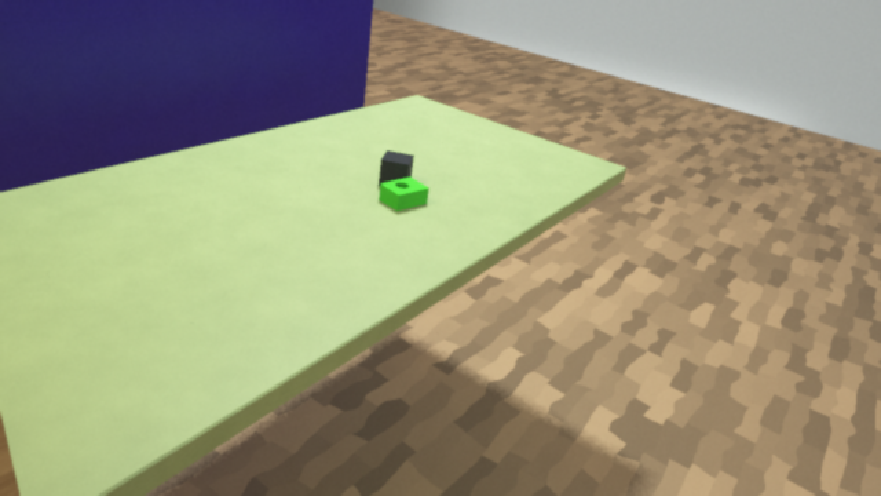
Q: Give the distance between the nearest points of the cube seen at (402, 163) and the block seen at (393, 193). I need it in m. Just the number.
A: 0.007
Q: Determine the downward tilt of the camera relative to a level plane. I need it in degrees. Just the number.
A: 28
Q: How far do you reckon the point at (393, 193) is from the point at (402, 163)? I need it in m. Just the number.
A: 0.074
